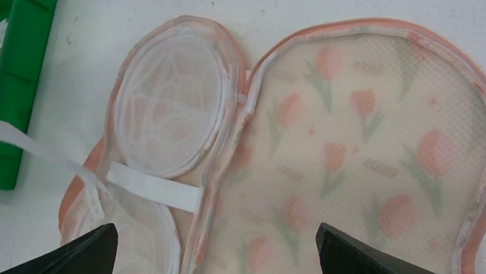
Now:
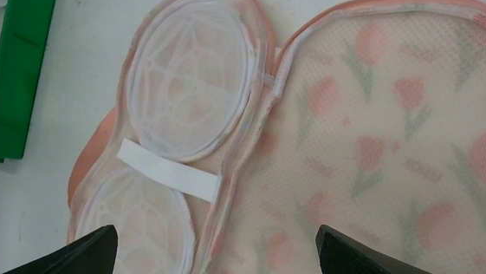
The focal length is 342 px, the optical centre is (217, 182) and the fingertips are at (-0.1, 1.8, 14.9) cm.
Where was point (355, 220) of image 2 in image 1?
[325, 217]
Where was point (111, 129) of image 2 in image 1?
[100, 154]
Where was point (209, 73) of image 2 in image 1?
[189, 97]
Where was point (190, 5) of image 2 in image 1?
[170, 38]
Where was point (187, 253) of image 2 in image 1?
[173, 263]
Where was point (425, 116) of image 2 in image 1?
[378, 122]
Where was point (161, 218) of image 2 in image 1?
[148, 233]
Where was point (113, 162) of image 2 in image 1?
[102, 184]
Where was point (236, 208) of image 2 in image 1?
[218, 217]
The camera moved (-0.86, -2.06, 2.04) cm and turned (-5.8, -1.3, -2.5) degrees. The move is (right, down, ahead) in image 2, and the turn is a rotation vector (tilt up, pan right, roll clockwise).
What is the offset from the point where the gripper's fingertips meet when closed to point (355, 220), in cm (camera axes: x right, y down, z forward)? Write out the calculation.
Same point in image 1: (325, 217)
Lens distortion: small
With the camera's turn undone = (325, 217) rotated by (5.8, 1.3, 2.5) degrees = (332, 187)
Parallax in y = 187 - 220 = -33 px
Pixels from centre = 187 - 182 = 5 px
Depth = (focal length * move down - pixels from centre * move ahead) / parallax = (342 * (-2.06) - 5 * 2.04) / (-33) = (-704.52 - 10.2) / (-33) = -714.72 / (-33) = 21.7 cm
Right of the camera = (x - centre x) * depth / focal length = (355 - 217) * 21.7 / 342 = 8.8 cm
Down from the camera = (y - centre y) * depth / focal length = (220 - 182) * 21.7 / 342 = 2.4 cm
Offset = (right, down, depth) - fingertips = (8.8, 2.4, 21.7) - (-0.1, 1.8, 14.9) = (8.9, 0.6, 6.8) cm
Between the fingers? no
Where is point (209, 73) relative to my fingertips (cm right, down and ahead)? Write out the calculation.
Same point in image 1: (189, 97)
Lens distortion: small
With the camera's turn undone = (189, 97) rotated by (5.8, 1.3, 2.5) degrees = (201, 58)
Parallax in y = 58 - 73 = -15 px
Pixels from centre = 58 - 182 = -124 px
Depth = (focal length * move down - pixels from centre * move ahead) / parallax = (342 * (-2.06) - (-124) * 2.04) / (-15) = (-704.52 - (-252.96)) / (-15) = -451.56 / (-15) = 30.1 cm
Right of the camera = (x - centre x) * depth / focal length = (209 - 217) * 30.1 / 342 = -0.7 cm
Down from the camera = (y - centre y) * depth / focal length = (73 - 182) * 30.1 / 342 = -9.6 cm
Offset = (right, down, depth) - fingertips = (-0.7, -9.6, 30.1) - (-0.1, 1.8, 14.9) = (-0.6, -11.4, 15.2) cm
Between the fingers? no
